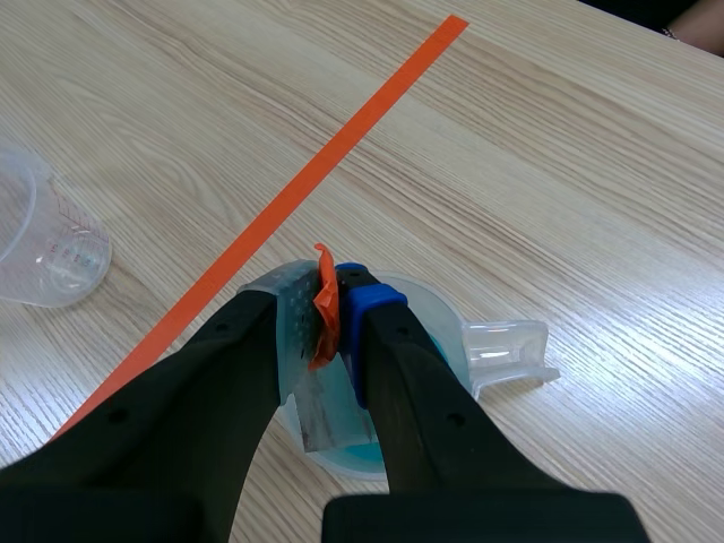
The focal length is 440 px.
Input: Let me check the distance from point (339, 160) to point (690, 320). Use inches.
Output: Just about 10.2in.
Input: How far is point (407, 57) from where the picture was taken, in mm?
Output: Approximately 369mm.
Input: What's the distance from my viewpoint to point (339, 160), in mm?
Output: Roughly 345mm.
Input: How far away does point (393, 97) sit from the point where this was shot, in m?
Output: It's 0.356m away.
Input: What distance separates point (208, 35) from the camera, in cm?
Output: 41.8cm.
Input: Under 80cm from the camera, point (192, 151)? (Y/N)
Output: Y
